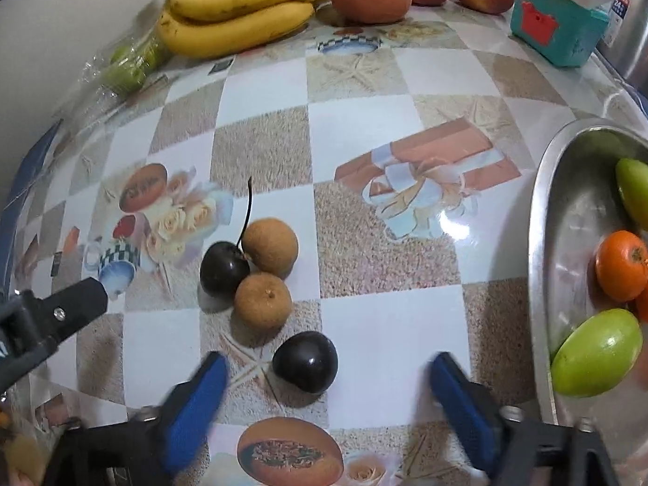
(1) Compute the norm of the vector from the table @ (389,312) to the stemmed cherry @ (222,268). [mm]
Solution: Around 78 mm
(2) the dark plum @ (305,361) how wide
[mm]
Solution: Around 25 mm
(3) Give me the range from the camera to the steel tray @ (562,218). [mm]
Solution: Around 115 mm
